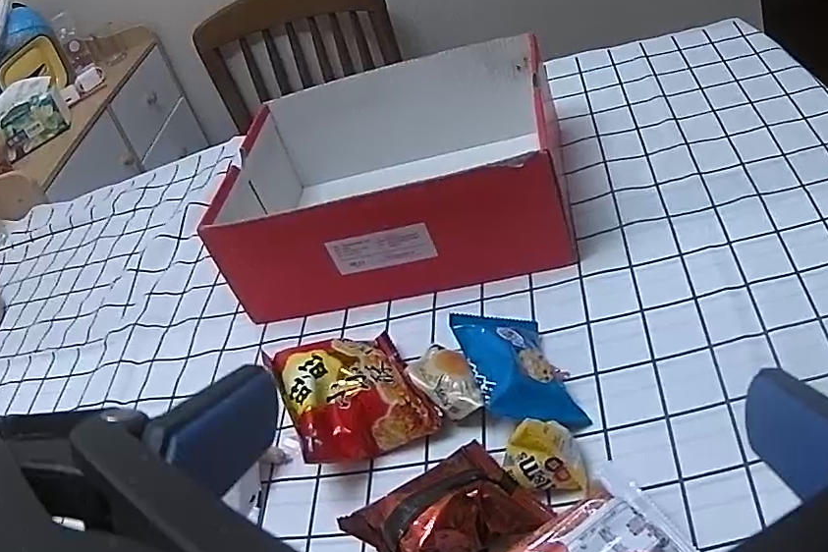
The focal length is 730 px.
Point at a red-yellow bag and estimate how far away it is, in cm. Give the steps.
Position in the image: (351, 399)
Edges: (337, 339), (380, 454)
Span in the image = √((380 − 337)² + (454 − 339)²) = 123 px
Real span ≈ 8.2 cm
Distance from the camera = focal length × real span / span in the image = 730 × 8.2 / 123 = 48.7 cm
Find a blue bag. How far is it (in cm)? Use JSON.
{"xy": [518, 369], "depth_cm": 43.6}
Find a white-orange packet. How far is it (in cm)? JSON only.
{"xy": [601, 541], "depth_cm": 34.3}
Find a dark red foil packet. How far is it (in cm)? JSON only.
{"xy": [449, 522], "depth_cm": 35.2}
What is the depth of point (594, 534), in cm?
34.5
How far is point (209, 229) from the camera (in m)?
0.535
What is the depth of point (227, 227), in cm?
53.2
